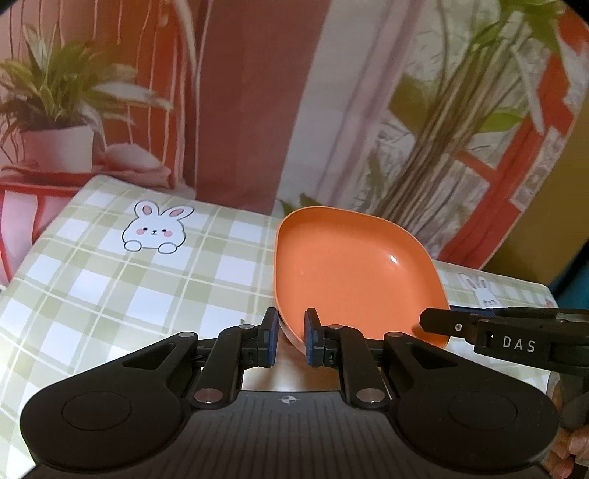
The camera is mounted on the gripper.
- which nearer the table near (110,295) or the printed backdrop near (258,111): table
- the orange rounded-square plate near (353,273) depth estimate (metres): 0.219
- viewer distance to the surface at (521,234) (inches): 14.9
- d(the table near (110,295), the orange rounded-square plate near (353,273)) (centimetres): 21.5
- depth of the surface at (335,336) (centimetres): 10.6
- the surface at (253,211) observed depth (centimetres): 39.6
